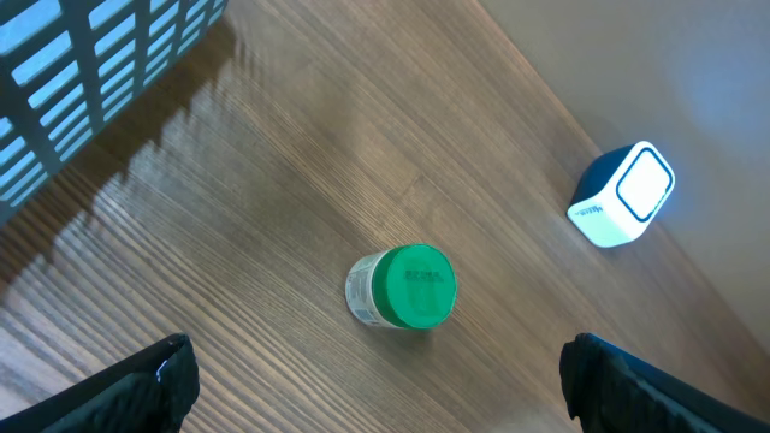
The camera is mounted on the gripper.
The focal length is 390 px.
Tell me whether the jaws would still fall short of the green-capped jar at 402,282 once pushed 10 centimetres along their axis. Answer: Yes.
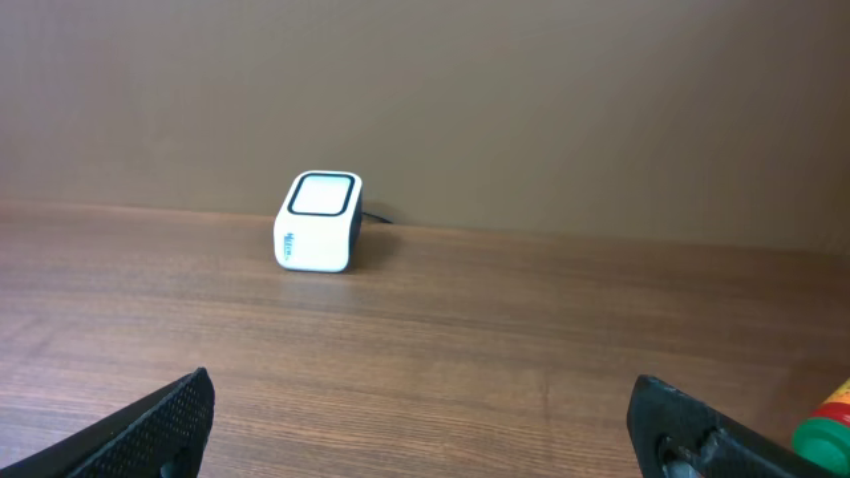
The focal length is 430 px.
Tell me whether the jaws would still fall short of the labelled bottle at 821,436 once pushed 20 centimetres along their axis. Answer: No.
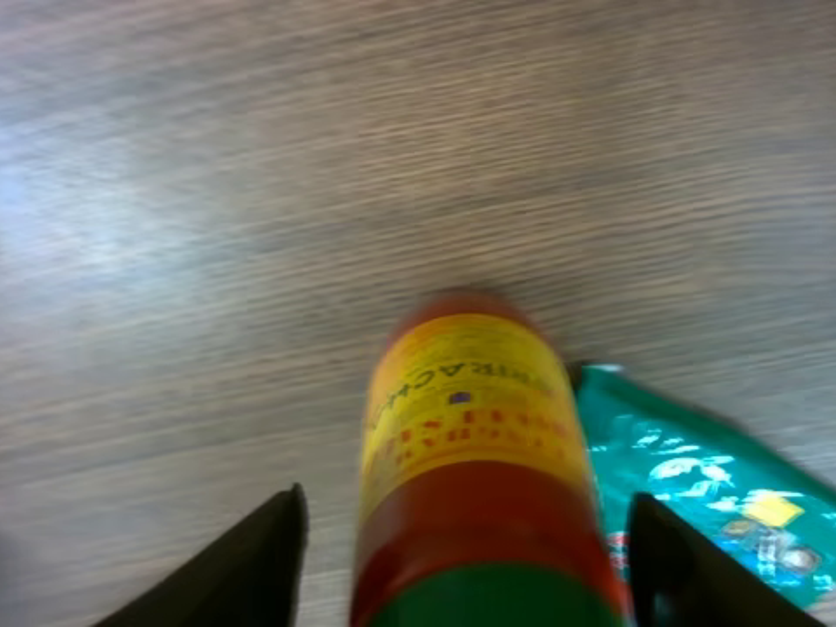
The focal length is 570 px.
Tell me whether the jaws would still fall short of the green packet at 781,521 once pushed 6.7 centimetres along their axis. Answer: Yes.
